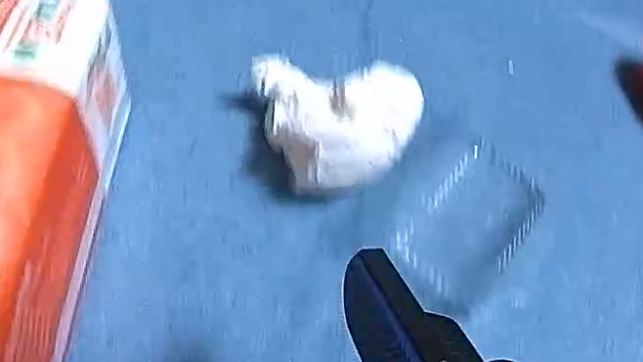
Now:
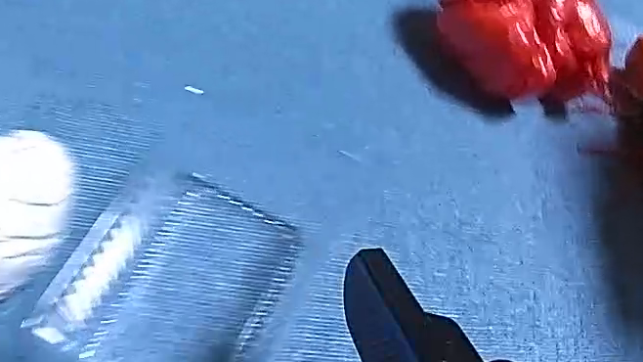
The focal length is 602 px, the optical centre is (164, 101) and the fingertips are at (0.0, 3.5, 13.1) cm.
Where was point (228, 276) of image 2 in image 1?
[494, 216]
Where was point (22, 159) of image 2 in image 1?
[394, 87]
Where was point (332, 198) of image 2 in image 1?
[564, 179]
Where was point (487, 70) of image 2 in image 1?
out of view
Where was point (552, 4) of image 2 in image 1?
out of view
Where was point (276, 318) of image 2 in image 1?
[522, 254]
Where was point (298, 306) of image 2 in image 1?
[537, 249]
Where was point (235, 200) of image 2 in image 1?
[503, 163]
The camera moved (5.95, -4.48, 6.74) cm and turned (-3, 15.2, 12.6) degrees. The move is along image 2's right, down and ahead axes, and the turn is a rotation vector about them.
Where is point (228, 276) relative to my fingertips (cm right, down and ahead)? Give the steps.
Match in image 1: (494, 216)
Lens distortion: noticeable, but triangulation still works here
Corrected for the turn = (494, 216) rotated by (3, -15.2, -12.6) degrees = (320, 124)
Shift in y = 124 - 276 = -152 px
Pixels from centre = 124 - 101 = 23 px
Depth = (focal length × move down - pixels from centre × move ahead) / shift = (602 × (-4.48) - 23 × 6.74) / (-152) = (-2696.96 - 155.02) / (-152) = -2851.98 / (-152) = 18.8 cm
Right of the camera ≈ 2.1 cm
Down from the camera ≈ 5.6 cm
From the fingertips = (right, down, depth) - fingertips = (2.1, 5.6, 18.8) - (0.0, 3.5, 13.1) = (2.1, 2.1, 5.7) cm
Between the fingers? no
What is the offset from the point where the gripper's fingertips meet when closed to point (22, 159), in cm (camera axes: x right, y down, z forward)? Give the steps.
Match in image 1: (394, 87)
Lens distortion: small
Corrected for the turn = (394, 87) rotated by (3, -15.2, -12.6) degrees = (215, 27)
Shift in x = 215 - 22 = 193 px
Pixels from centre = 215 - 164 = 51 px
Depth = (focal length × move right - pixels from centre × move ahead) / shift = (602 × 5.95 - 51 × 6.74) / 193 = (3581.9 - 343.74) / 193 = 3238.16 / 193 = 16.8 cm
Right of the camera ≈ -4.1 cm
Down from the camera ≈ 1.7 cm
From the fingertips = (right, down, depth) - fingertips = (-4.1, 1.7, 16.8) - (0.0, 3.5, 13.1) = (-4.1, -1.8, 3.7) cm
Between the fingers? no
